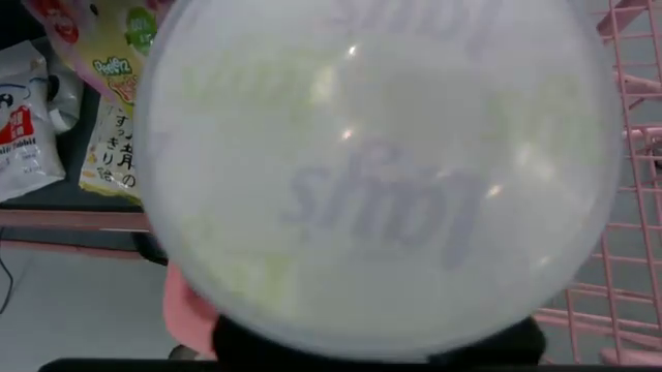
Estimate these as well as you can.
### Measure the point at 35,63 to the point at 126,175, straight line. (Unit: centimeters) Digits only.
24.4

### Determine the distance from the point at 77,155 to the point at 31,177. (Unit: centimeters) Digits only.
6.8

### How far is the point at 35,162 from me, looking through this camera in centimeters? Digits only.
48.4

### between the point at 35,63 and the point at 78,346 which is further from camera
point at 78,346

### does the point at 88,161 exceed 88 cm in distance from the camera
no

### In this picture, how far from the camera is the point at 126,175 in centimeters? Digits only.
43.5

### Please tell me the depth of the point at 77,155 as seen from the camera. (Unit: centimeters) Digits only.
49.8

